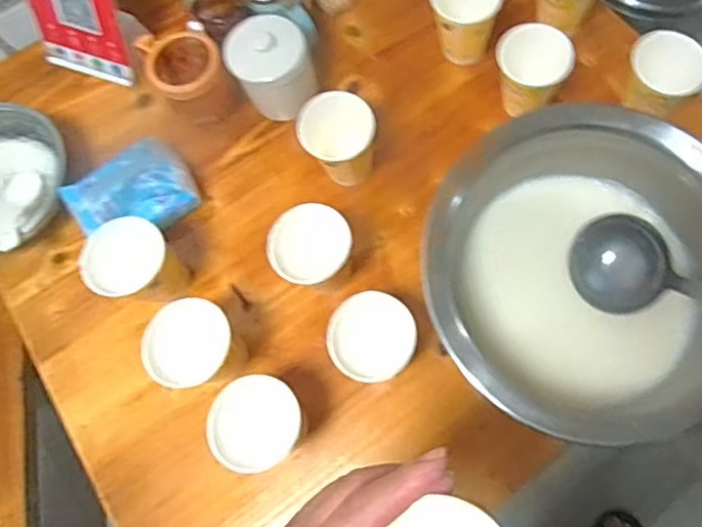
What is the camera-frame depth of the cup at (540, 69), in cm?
72.5
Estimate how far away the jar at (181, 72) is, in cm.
76.8
